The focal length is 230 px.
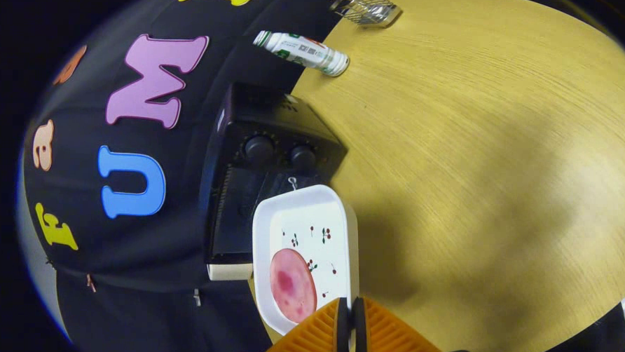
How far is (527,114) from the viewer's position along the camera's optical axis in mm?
143

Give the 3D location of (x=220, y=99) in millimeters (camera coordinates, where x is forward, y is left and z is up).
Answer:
(675, 310, 294)

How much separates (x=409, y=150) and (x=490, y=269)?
0.186 metres

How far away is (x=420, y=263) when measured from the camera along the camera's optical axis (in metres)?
0.224

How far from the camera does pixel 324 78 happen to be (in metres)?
0.485

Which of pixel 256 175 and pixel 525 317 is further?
pixel 256 175

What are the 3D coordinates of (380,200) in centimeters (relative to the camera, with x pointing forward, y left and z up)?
(29.5, -9.0, -3.7)

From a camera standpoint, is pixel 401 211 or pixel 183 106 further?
pixel 183 106

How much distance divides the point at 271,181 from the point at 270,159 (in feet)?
0.153

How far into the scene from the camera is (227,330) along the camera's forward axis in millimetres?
740

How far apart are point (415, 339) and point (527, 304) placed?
0.530 ft

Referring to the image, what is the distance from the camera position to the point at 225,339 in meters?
0.696

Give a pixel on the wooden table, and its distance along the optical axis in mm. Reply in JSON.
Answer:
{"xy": [495, 156], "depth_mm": 173}

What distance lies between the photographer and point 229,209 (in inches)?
13.39

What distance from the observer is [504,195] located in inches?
6.26

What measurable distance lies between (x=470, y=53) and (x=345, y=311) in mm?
341

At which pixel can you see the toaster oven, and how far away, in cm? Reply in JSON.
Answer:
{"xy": [265, 149], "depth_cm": 28.1}

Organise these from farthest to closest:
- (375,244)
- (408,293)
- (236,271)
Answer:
(236,271) → (375,244) → (408,293)

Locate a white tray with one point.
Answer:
(305,226)

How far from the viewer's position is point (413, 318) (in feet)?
0.687
